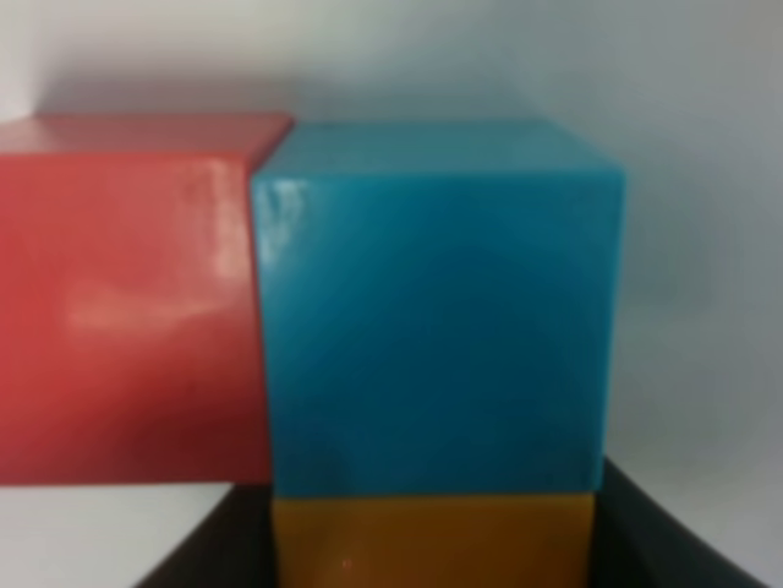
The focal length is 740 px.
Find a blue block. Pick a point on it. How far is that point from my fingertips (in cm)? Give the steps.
Where the fingertips would meet: pixel (409, 480), depth ≈ 12.0 cm
Blue block: pixel (439, 306), depth ≈ 8.3 cm
Ahead = object depth - fingertip depth = 8.3 - 12.0 = -3.7 cm
Right of the fingertips ≈ 0.3 cm
Down from the fingertips ≈ -2.9 cm
Straight-line distance = sqrt(ahead^2 + right^2 + down^2) = sqrt((-3.7)^2 + 0.3^2 + (-2.9)^2) = 4.7 cm
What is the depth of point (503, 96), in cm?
11.7
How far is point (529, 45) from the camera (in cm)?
11.5
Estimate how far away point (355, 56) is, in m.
0.115
